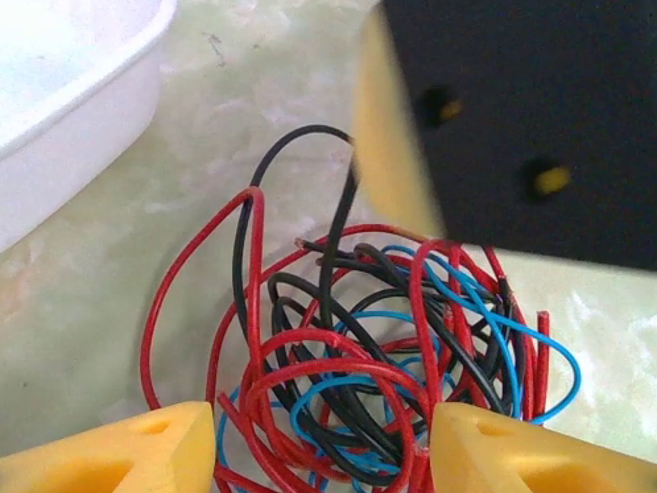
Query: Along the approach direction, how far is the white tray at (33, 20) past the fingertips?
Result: 8.2 in.
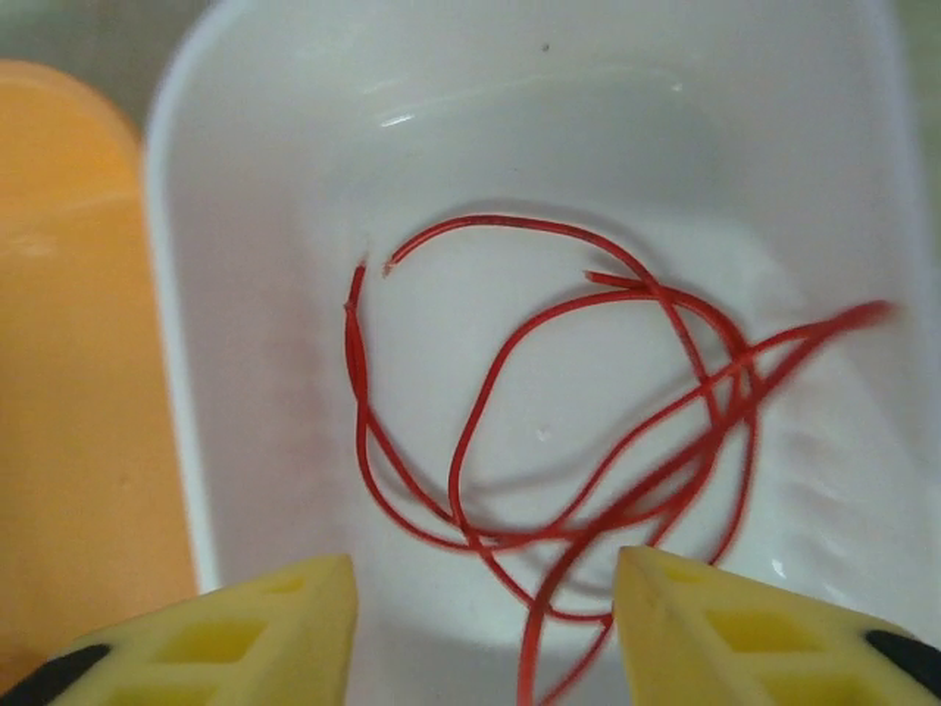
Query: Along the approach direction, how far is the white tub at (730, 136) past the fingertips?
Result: 4.1 in.
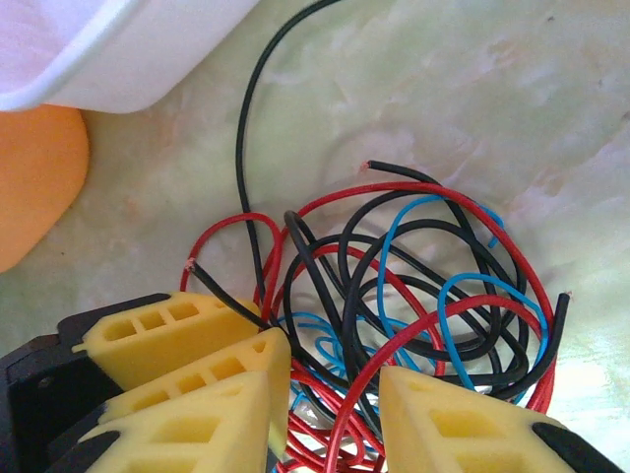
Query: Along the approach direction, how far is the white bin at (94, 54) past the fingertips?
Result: 2.7 in.
